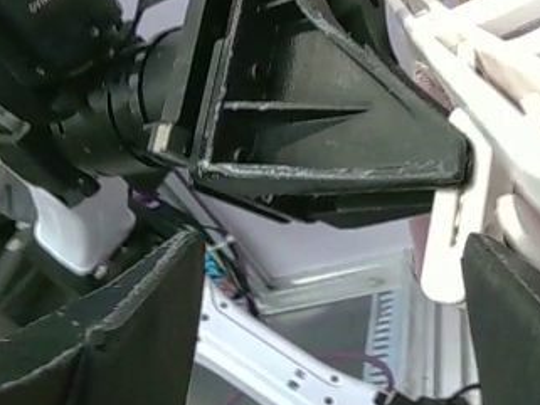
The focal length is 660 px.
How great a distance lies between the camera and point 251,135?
21.5 centimetres

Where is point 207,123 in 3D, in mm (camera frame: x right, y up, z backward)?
(-19, 25, -212)

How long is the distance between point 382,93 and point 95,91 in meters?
0.143

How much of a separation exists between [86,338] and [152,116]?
0.181 metres

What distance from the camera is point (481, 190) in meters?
0.165

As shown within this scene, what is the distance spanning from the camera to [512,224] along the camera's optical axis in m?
0.161

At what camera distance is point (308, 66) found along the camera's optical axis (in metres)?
0.209

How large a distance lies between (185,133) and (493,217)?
101 mm

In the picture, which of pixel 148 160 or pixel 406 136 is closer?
pixel 406 136

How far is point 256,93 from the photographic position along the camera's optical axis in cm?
21.8

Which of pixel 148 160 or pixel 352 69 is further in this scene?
pixel 148 160

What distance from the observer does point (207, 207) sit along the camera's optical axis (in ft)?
2.708

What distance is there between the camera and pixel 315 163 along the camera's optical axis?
19.7 cm

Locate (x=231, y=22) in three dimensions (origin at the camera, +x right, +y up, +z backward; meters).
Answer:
(-0.013, 0.060, -0.218)

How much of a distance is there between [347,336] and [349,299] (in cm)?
5.4

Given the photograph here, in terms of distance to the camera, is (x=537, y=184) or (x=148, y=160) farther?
(x=148, y=160)

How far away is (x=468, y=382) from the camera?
653mm

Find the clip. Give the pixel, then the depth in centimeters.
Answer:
(444, 246), 17.0 centimeters
